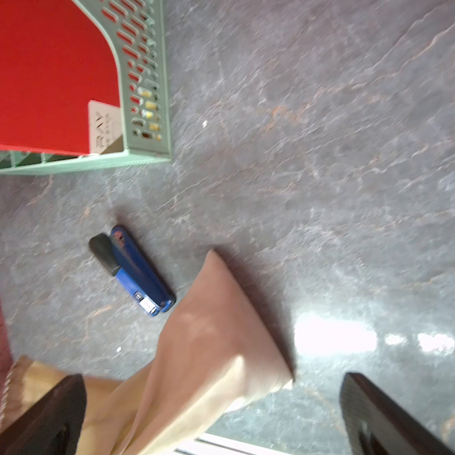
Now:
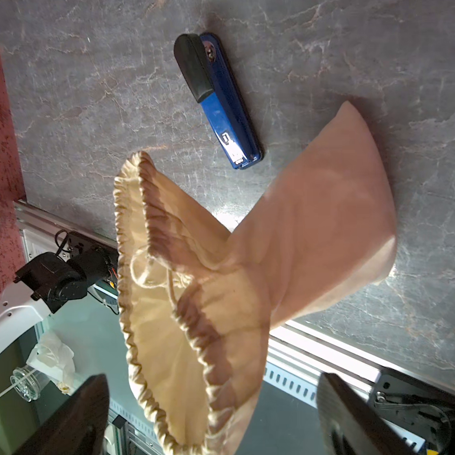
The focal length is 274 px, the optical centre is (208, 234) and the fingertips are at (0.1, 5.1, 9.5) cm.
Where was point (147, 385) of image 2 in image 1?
out of view
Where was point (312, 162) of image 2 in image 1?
[181, 308]
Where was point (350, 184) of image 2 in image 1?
[201, 321]
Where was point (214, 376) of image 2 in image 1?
out of view
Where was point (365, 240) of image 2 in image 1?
[206, 368]
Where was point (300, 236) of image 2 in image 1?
[164, 376]
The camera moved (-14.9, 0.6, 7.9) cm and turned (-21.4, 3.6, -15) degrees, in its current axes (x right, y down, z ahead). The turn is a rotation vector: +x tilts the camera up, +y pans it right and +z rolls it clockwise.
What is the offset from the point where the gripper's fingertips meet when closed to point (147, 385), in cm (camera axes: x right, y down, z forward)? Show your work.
Match in image 1: out of view, so can't triangulate
Estimated depth ≈ 14.2 cm
Right of the camera ≈ -3.2 cm
Down from the camera ≈ 7.3 cm
Offset = (right, down, depth) - fingertips = (-3.2, 7.3, 14.2) - (0.1, 5.1, 9.5) = (-3.3, 2.2, 4.7) cm
Is that point where the fingertips would close? no
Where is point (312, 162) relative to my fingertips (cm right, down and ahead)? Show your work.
Match in image 1: (181, 308)
Lens distortion: small
Without the rotation = (181, 308) rotated by (21.4, -3.6, 15) degrees = (160, 194)
Shift in x = 160 - 312 = -152 px
Pixels from centre = 160 - 208 = -48 px
Depth = (focal length * move right - pixels from centre * move ahead) / shift = (274 * (-14.9) - (-48) * 7.9) / (-152) = (-4082.6 - (-379.2)) / (-152) = -3703.4 / (-152) = 24.4 cm
Right of the camera ≈ 9.2 cm
Down from the camera ≈ -6.0 cm
Offset = (right, down, depth) - fingertips = (9.2, -6.0, 24.4) - (0.1, 5.1, 9.5) = (9.1, -11.1, 14.9) cm
Is that point where the fingertips would close? no
